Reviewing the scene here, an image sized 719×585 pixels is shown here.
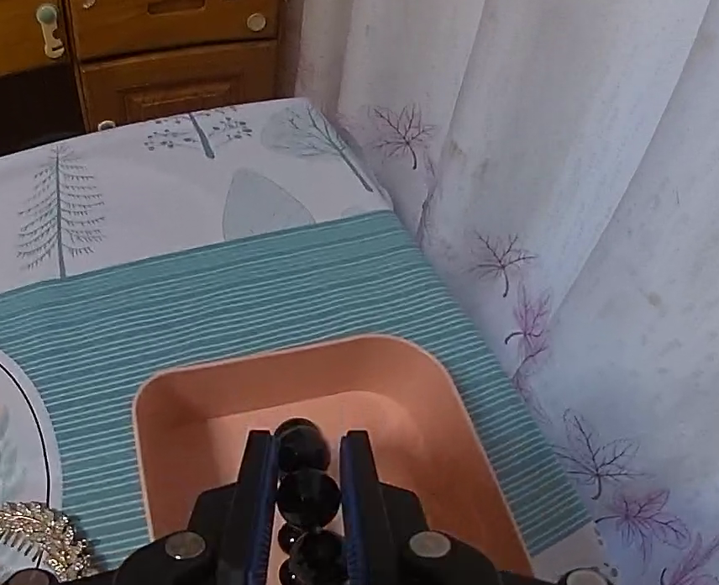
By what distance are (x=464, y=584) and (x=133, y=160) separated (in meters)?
0.371

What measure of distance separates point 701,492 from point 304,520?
37.6 centimetres

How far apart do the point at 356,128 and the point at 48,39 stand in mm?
510

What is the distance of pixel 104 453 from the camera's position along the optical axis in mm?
214

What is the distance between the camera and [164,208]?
1.067 feet

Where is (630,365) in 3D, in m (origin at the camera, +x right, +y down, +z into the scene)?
(0.188, 0.048, 0.319)

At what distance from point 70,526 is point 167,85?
77.9 centimetres

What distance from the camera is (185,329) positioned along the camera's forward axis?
0.877 ft

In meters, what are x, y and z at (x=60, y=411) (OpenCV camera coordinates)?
(-0.149, 0.059, 0.222)

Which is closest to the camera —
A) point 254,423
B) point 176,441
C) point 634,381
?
point 176,441

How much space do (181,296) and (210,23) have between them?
0.648 metres

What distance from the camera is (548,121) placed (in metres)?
0.389

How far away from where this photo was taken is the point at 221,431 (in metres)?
0.228

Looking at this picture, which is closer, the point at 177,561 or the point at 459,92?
the point at 177,561

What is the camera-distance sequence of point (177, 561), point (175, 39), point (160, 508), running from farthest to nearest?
1. point (175, 39)
2. point (160, 508)
3. point (177, 561)

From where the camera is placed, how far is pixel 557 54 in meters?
0.346

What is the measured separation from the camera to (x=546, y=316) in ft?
1.458

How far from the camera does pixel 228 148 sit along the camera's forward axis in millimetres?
378

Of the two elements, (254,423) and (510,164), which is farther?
(510,164)

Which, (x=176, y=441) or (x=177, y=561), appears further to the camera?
(x=176, y=441)

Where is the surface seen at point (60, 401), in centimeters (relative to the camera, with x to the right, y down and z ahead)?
(-15.0, 5.5, 22.5)

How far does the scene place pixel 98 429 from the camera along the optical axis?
22.1cm

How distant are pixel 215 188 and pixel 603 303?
0.280 metres
